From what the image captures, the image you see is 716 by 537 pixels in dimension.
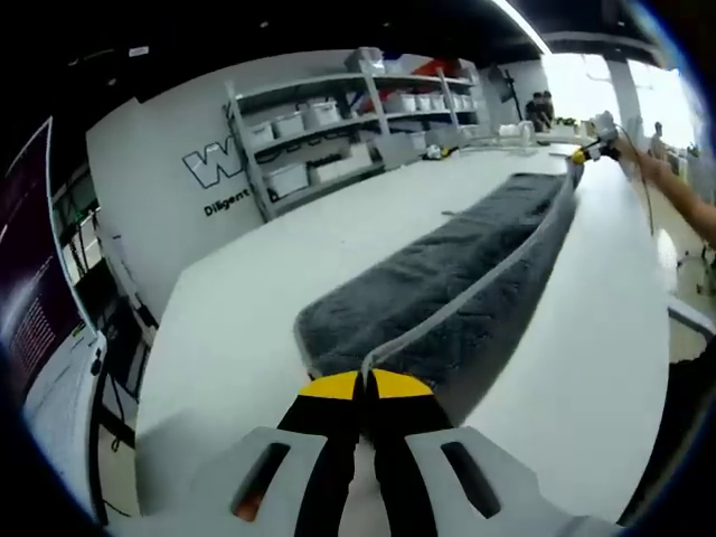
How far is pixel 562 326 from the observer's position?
15.2 centimetres

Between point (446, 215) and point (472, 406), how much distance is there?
1.261 ft

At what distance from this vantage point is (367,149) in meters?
2.63

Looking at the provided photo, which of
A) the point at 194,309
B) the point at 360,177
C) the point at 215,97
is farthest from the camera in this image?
the point at 360,177

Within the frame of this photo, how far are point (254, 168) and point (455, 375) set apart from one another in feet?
6.93

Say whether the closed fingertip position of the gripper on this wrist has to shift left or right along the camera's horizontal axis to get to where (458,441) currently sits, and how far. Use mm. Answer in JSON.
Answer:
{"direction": "right", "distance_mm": 35}

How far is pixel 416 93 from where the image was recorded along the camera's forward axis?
10.531 feet

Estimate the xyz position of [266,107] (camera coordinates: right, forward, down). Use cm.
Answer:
(-111.6, 214.3, -185.3)

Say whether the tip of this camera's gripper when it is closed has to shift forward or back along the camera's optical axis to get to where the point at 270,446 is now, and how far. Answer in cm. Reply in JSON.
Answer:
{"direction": "back", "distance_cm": 6.5}

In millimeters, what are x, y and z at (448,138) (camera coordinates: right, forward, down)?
(1240, 2934, -1878)

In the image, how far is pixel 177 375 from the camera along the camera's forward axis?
237mm

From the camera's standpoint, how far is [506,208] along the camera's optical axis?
0.37 metres

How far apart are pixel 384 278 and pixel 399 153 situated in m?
2.32

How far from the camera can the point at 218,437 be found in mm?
148

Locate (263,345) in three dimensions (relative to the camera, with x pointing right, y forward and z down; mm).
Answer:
(-120, 259, 94)

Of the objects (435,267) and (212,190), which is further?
(212,190)

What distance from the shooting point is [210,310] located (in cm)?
38.9

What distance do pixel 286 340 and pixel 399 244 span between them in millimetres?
233

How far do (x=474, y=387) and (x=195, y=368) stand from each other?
0.33 m

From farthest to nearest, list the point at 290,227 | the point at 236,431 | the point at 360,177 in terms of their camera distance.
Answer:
the point at 360,177 → the point at 290,227 → the point at 236,431

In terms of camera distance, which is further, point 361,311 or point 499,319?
point 361,311

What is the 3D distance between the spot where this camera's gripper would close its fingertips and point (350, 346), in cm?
8.5

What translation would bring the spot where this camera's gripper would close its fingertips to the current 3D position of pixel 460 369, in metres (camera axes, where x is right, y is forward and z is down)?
(0.072, 0.024, 0.022)

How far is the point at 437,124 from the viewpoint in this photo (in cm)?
360.6

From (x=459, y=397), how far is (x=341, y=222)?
0.54m

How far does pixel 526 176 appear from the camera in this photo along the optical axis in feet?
1.71

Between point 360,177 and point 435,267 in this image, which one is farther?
point 360,177
